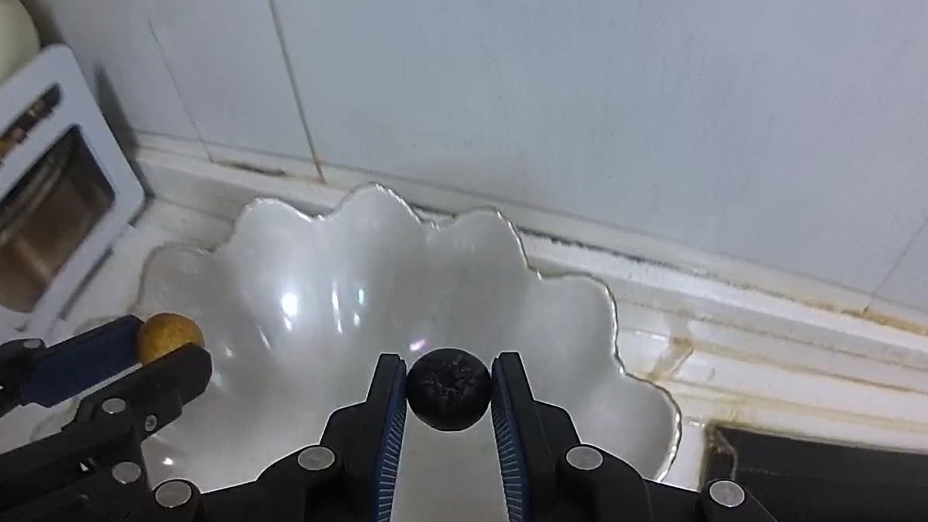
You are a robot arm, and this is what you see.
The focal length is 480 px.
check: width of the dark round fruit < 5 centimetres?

yes

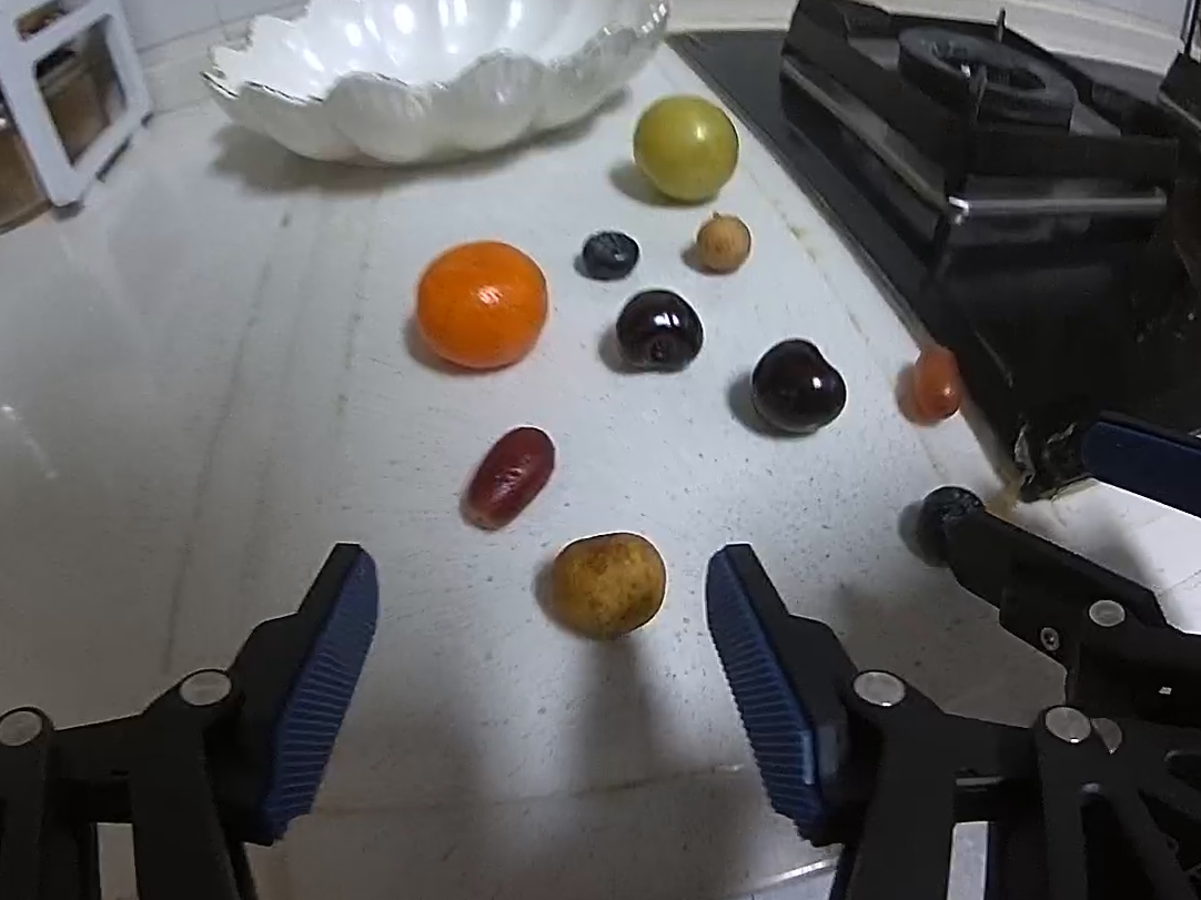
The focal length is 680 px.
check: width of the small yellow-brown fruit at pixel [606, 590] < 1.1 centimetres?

no

